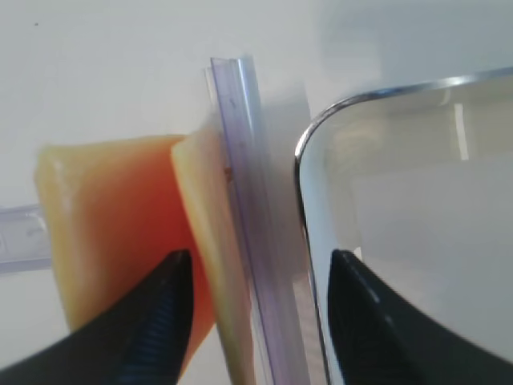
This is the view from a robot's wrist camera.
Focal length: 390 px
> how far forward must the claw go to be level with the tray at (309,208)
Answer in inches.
2.2 in
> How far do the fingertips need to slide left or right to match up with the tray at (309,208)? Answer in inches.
Right by 0.9 in
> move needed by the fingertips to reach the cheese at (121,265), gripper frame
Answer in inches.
Left by 1.5 in, up by 0.3 in and back by 0.4 in
